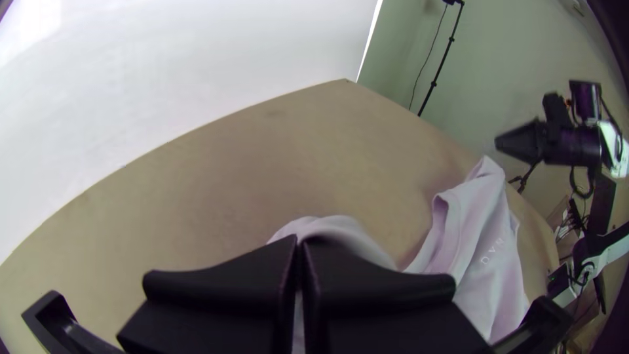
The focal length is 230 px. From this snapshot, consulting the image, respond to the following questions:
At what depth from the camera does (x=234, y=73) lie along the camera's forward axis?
1.073 feet

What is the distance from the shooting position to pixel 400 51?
40.90 inches

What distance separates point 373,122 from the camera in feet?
1.312

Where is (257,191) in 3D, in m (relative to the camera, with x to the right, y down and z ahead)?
(-0.044, 0.012, 0.235)

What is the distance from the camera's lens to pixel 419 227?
0.790 feet

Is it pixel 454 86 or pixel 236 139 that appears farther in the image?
pixel 454 86

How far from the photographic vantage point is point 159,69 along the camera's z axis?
0.218 m

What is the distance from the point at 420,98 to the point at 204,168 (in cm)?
150.5

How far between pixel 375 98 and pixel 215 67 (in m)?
0.374

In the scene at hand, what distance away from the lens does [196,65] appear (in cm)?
26.3

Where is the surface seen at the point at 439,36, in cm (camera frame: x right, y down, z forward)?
(89.2, -92.2, 102.8)

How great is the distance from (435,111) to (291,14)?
4.761ft

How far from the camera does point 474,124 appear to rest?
122.2 centimetres

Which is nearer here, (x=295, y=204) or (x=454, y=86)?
(x=295, y=204)

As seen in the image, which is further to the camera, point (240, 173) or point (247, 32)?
point (247, 32)

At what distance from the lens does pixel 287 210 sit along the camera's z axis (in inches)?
8.85

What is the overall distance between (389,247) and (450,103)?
61.41 inches

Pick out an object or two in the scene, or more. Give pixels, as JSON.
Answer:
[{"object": "shirt", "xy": [479, 250]}]
